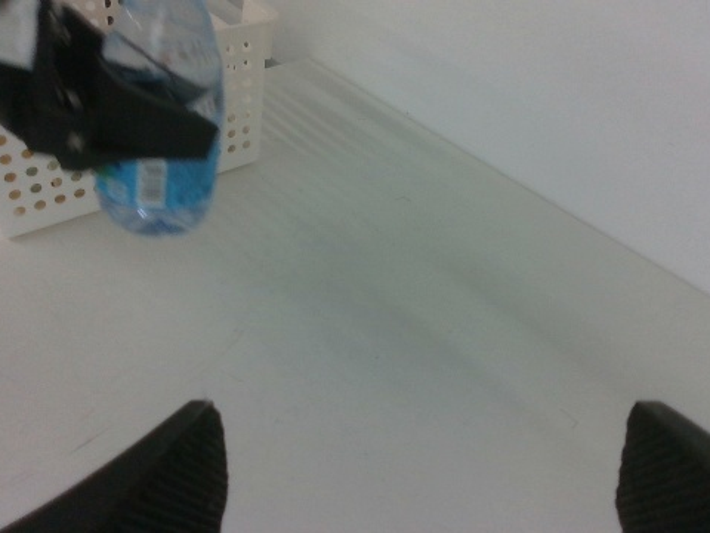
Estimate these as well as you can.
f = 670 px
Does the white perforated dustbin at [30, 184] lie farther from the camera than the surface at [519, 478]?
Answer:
yes
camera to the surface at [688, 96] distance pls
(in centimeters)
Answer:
about 52.5 cm
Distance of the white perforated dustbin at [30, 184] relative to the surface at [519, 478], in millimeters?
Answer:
about 417 mm
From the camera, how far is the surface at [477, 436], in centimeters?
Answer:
about 43.8 cm
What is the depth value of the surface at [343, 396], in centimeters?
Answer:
about 45.5 cm
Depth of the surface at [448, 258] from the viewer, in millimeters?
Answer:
about 582 mm
